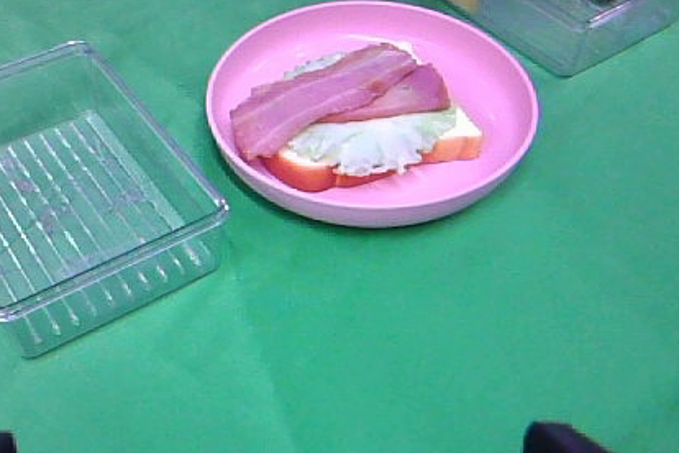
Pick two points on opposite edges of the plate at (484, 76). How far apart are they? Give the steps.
Physical size ≈ 20.8 cm
Edges: (207, 113), (537, 113)
Apparent size = 537 − 207 = 330 px
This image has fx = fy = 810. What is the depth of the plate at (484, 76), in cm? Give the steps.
Distance from the camera = focal length × physical size ÷ apparent size = 810 × 20.8 ÷ 330 = 51.1 cm
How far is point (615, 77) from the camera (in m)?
0.58
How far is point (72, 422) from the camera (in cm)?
40.3
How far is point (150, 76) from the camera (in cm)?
58.8
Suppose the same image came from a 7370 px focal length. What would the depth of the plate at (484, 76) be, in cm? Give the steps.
Distance from the camera = focal length × physical size ÷ apparent size = 7370 × 20.8 ÷ 330 = 464.5 cm
